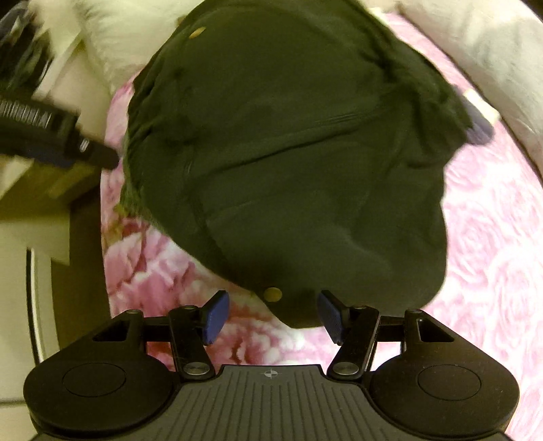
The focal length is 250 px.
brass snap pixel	<272, 293>
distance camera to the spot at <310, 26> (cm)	20.3
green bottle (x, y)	Green bottle not found
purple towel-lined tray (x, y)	Not in frame
